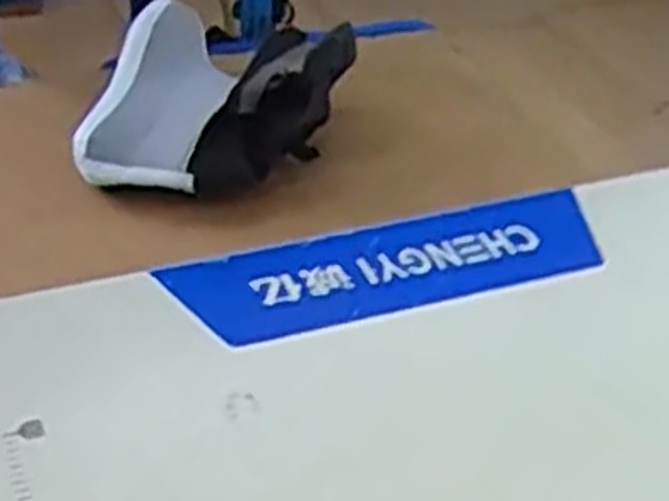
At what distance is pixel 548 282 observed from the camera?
62.6cm

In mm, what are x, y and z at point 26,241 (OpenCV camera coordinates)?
(-257, -7, 893)

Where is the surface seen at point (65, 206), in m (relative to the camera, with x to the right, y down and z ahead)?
(-0.229, -0.038, 0.912)

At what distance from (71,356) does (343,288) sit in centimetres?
15.5

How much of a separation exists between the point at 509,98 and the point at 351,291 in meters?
0.549

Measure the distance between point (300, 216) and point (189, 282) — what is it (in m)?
0.340

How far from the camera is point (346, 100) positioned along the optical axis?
1.012 meters

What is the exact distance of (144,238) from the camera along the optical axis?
0.920m

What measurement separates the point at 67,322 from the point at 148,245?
1.183ft

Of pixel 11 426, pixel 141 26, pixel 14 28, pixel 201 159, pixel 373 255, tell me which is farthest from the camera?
pixel 14 28

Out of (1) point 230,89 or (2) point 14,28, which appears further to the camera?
(2) point 14,28

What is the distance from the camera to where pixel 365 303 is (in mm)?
603

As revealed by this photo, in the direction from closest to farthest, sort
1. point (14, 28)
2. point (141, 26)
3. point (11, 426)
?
point (11, 426) → point (141, 26) → point (14, 28)

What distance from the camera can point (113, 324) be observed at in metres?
0.559

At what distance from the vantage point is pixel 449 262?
631mm

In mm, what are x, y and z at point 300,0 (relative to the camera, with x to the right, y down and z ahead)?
(-90, -658, 2849)

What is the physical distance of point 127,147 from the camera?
89.1 cm

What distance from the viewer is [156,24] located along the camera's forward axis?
0.994 metres

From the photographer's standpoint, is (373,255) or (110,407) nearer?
(110,407)

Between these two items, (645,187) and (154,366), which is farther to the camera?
(645,187)

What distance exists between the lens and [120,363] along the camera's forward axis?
53.5 centimetres

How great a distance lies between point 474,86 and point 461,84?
0.017 meters

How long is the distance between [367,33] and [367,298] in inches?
22.94
